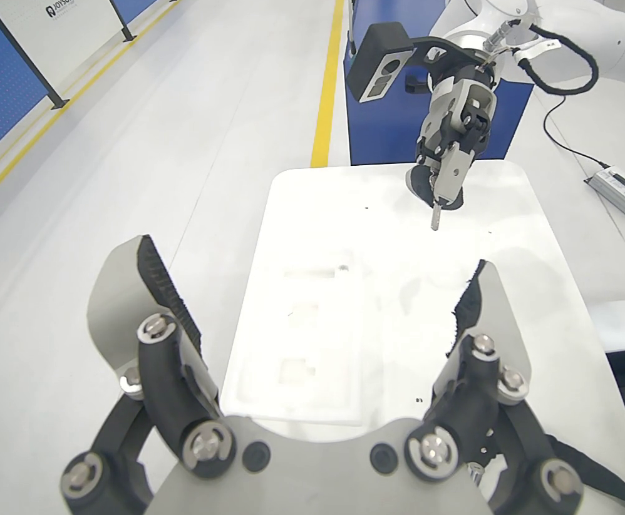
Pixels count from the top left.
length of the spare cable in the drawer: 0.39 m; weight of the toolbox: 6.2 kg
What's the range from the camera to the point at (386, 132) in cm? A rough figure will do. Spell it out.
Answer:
seventy-three centimetres
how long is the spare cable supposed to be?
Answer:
0.39 m
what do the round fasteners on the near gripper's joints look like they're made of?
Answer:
they look like they're made of metal.
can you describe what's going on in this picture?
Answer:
a gripper with two open jaws is held over a white table that has a pale, flat tray-like piece on it. another robot arm with a gripper reaches in from the far side, in front of something blue. the floor around it is light grey with yellow lines.
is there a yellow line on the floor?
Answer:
yes, there's a yellow line running along the floor.
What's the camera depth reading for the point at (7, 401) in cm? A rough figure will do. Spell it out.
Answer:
one hundred seventeen centimetres
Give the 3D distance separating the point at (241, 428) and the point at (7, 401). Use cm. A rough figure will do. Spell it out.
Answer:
one hundred seventy-four centimetres
